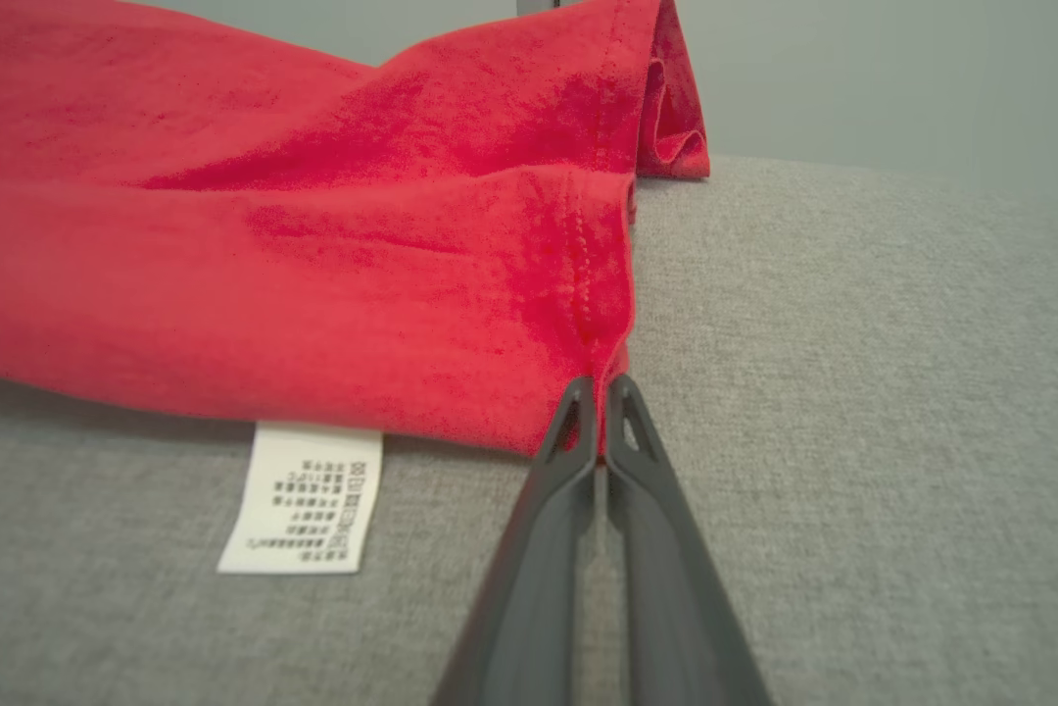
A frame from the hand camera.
Query: Determine the physical width of the white printed label. Report lengths in centimeters.
Result: 2.7 cm or so.
Query: Is the garment or the white printed label the nearer one?
Result: Should be the white printed label.
